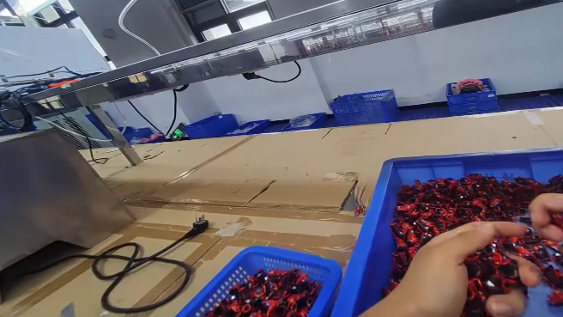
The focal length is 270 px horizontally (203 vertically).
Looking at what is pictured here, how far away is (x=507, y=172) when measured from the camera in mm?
458

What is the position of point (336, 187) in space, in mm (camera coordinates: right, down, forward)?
(153, 100, 748)

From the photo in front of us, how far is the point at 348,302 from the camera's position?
0.325m

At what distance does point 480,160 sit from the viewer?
46.1 centimetres

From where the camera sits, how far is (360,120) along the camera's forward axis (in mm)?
2680

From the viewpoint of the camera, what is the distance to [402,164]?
0.547 m

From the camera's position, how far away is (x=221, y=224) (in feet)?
2.593

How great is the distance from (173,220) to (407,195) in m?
0.670

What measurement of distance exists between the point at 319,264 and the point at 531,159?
0.437m

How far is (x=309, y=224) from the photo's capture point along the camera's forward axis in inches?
25.70

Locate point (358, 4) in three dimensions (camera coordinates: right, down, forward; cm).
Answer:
(6.8, -18.6, 20.8)

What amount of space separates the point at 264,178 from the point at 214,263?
36.9 cm

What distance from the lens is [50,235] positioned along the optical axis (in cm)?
94.4

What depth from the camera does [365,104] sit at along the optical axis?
2624 mm

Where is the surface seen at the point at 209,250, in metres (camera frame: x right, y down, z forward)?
(-0.146, 0.255, 0.706)
